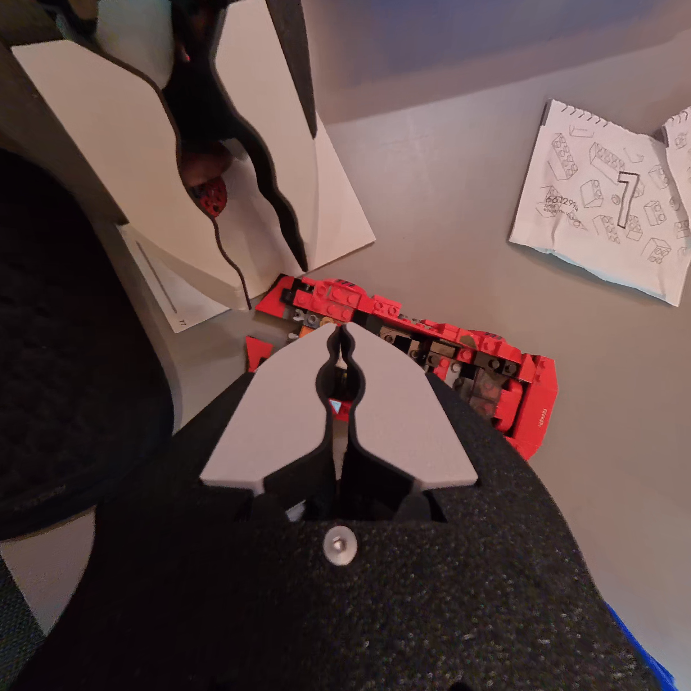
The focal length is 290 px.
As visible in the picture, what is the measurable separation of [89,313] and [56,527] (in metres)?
0.119

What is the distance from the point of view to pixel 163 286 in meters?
0.159

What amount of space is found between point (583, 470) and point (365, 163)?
0.821 feet

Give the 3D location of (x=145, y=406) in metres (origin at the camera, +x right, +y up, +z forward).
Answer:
(-0.102, -0.031, 0.148)

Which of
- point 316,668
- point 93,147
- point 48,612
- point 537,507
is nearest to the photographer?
point 316,668

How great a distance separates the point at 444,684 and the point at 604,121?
28.6cm

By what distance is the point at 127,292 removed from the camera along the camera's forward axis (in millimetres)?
158

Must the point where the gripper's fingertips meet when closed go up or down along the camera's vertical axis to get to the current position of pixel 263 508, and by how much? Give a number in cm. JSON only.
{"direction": "down", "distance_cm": 4.2}

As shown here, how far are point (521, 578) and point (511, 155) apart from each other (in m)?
0.223

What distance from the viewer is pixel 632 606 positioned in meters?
0.211

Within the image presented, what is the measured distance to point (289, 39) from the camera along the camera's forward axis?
99 mm

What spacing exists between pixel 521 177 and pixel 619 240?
77 mm

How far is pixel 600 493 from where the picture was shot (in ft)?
0.669

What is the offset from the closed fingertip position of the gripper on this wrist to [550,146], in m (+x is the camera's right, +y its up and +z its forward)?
(0.132, 0.117, 0.041)

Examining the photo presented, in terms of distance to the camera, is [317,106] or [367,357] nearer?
[367,357]

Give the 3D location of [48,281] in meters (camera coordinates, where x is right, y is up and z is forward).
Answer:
(-0.140, 0.030, 0.137)

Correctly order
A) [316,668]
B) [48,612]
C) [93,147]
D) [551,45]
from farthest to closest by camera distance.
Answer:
1. [551,45]
2. [48,612]
3. [93,147]
4. [316,668]

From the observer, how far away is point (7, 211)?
13.4cm

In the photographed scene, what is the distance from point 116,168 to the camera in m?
0.086

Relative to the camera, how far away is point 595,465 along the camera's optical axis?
202 mm

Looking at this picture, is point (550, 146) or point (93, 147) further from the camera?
point (550, 146)

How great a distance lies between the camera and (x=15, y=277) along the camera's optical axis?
0.440 ft

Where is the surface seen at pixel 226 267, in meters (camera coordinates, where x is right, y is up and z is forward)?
(-0.047, 0.031, 0.116)

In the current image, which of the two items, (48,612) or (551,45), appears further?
(551,45)

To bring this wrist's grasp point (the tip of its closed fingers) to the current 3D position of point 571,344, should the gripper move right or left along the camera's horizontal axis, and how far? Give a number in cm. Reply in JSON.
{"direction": "right", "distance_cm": 15.5}

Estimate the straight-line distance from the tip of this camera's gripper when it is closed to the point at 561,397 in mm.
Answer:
164

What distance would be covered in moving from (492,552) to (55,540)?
0.224 meters
